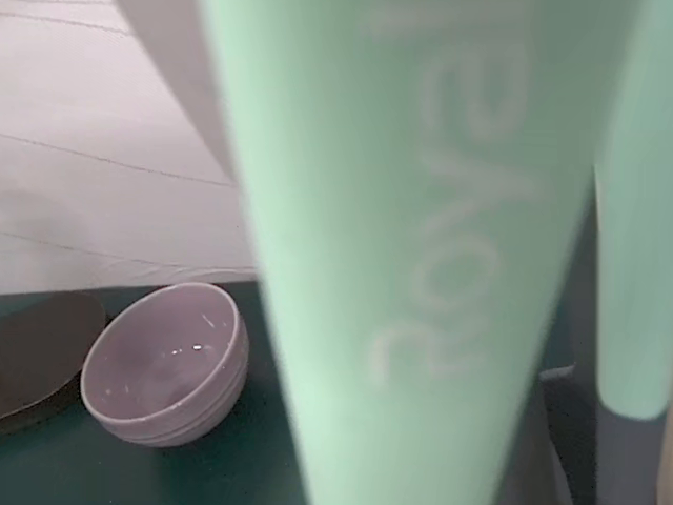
1. How far does pixel column 133, row 249 lie from the point of view of this shot (mm)?
646 millimetres
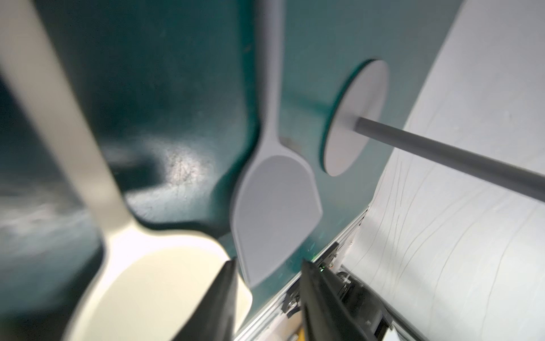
2. How far does the cream spatula at pixel column 153, row 283 lie from the point of view of this shot (mm)?
120 millimetres
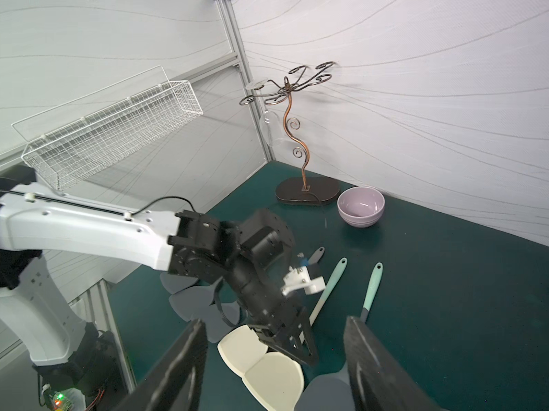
3. How far does pixel column 320, row 150 lie from the point of view of this shot (mm)?
779 millimetres
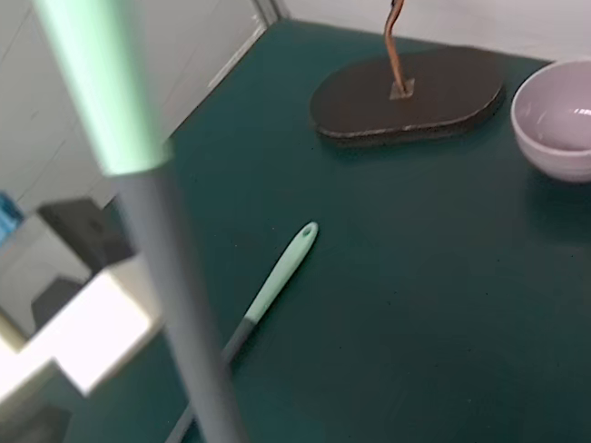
4. How far does pixel column 530, row 324 lie from the point of view of this shot (mm)?
467 millimetres
